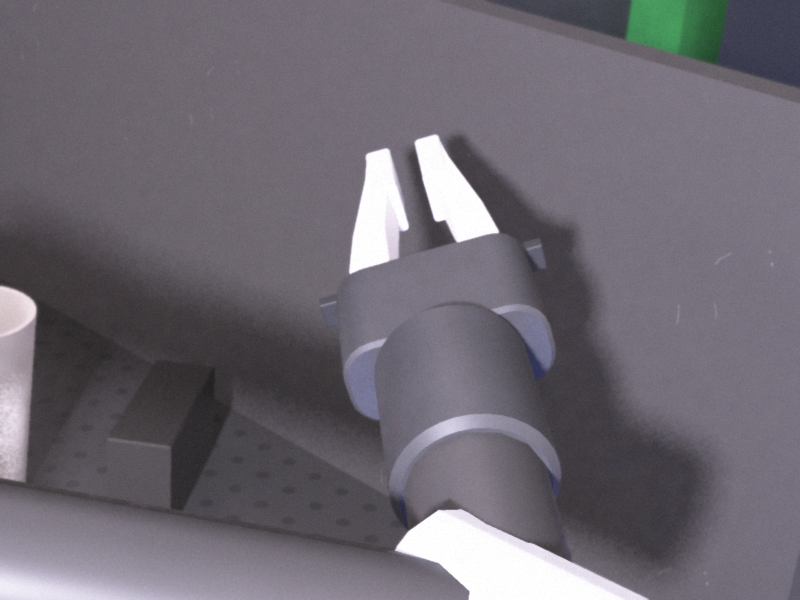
Need the camera-distance difference: the spot at pixel (755, 340) minus the spot at pixel (436, 358). Round it. Answer: 7 in
How far is the spot at pixel (770, 301) from me, looking through this camera? Round it. Answer: 24 in
Compare the depth of the spot at pixel (394, 350) and the spot at pixel (357, 97); which is closer to the camera? Answer: the spot at pixel (394, 350)
How far is the spot at pixel (570, 530) from me, looking through this camera? Round it. Answer: 29 in
Straight-line distance, the spot at pixel (755, 340) to the spot at pixel (26, 316)? Round it. Answer: 15 in
What's the z-distance of the spot at pixel (26, 316) from the camera? Round it. Answer: 30 in
